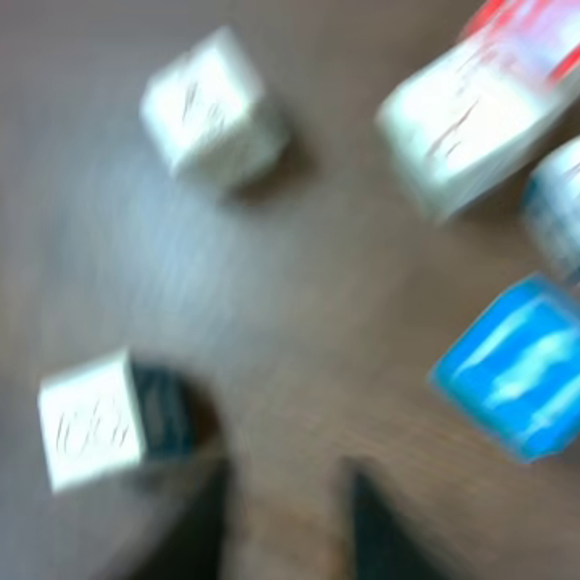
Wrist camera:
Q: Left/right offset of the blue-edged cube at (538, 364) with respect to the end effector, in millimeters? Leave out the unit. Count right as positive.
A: 56
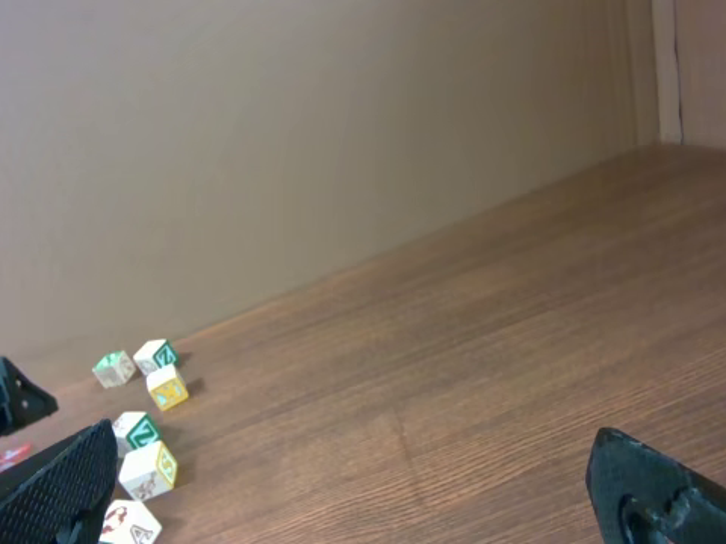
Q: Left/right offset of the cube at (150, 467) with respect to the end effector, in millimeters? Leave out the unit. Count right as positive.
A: -155
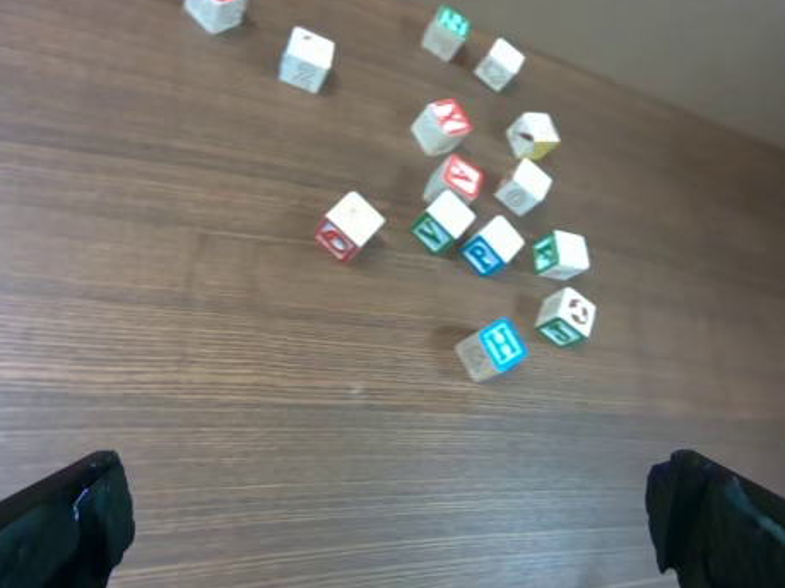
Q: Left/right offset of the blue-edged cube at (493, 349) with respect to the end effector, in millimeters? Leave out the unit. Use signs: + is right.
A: 63
